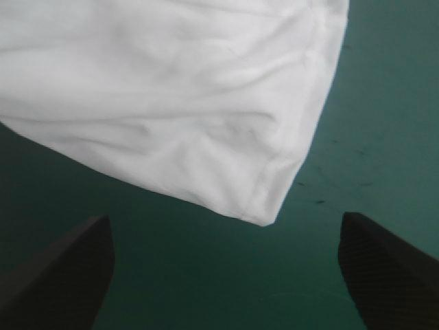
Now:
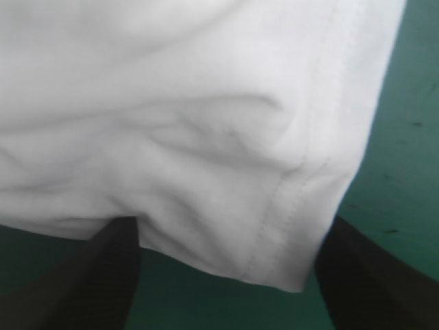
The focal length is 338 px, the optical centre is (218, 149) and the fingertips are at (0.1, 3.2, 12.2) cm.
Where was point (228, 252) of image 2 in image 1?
[236, 200]
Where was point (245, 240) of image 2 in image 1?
[246, 193]
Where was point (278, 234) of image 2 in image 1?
[264, 191]
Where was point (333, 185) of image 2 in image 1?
[293, 165]
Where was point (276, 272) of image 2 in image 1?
[261, 211]
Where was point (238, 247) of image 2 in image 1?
[242, 197]
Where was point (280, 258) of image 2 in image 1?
[264, 203]
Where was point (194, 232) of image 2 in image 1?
[219, 188]
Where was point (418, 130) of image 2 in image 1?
[334, 144]
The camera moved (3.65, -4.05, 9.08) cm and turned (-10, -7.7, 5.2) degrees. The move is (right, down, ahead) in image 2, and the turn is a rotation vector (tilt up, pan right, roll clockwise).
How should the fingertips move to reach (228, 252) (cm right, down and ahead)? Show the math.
Same point in image 1: (236, 200)
Lens distortion: small
Corrected for the turn = (236, 200) rotated by (10, 7.7, -5.2) degrees = (284, 137)
Parallax in y = 137 - 252 = -115 px
Pixels from centre = 137 - 149 = -12 px
Depth = (focal length × move down - pixels from centre × move ahead) / parallax = (338 × (-4.05) - (-12) × 9.08) / (-115) = (-1368.9 - (-108.96)) / (-115) = -1259.94 / (-115) = 11.0 cm
Right of the camera = (x - centre x) × depth / focal length = (228 - 218) × 11.0 / 338 = 0.3 cm
Down from the camera = (y - centre y) × depth / focal length = (252 - 149) × 11.0 / 338 = 3.4 cm
Offset = (right, down, depth) - fingertips = (0.3, 3.4, 11.0) - (0.1, 3.2, 12.2) = (0.2, 0.2, -1.2) cm
Between the fingers? yes
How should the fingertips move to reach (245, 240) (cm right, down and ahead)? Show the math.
Same point in image 1: (246, 193)
Lens distortion: small
Corrected for the turn = (246, 193) rotated by (10, 7.7, -5.2) degrees = (293, 129)
Parallax in y = 129 - 240 = -111 px
Pixels from centre = 129 - 149 = -20 px
Depth = (focal length × move down - pixels from centre × move ahead) / parallax = (338 × (-4.05) - (-20) × 9.08) / (-111) = (-1368.9 - (-181.6)) / (-111) = -1187.3 / (-111) = 10.7 cm
Right of the camera = (x - centre x) × depth / focal length = (245 - 218) × 10.7 / 338 = 0.9 cm
Down from the camera = (y - centre y) × depth / focal length = (240 - 149) × 10.7 / 338 = 2.9 cm
Offset = (right, down, depth) - fingertips = (0.9, 2.9, 10.7) - (0.1, 3.2, 12.2) = (0.8, -0.3, -1.5) cm
Between the fingers? yes
